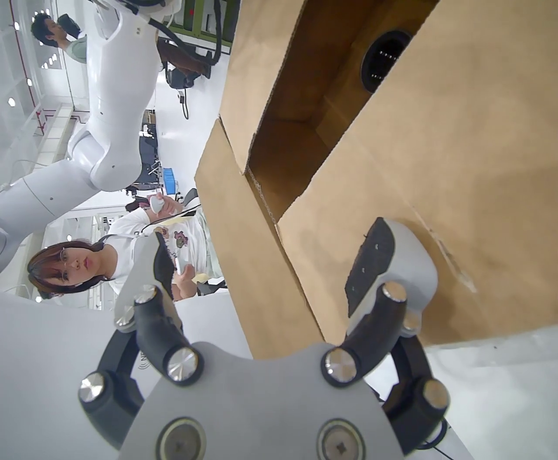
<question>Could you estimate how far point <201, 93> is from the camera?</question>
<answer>2628 millimeters</answer>
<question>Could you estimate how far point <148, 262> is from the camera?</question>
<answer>94 millimeters</answer>
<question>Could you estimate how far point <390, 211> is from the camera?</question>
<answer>106 millimeters</answer>
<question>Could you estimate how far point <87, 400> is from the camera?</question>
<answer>55 millimeters</answer>
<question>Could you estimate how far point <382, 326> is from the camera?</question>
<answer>64 millimeters</answer>
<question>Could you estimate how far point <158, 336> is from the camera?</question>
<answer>64 millimeters</answer>
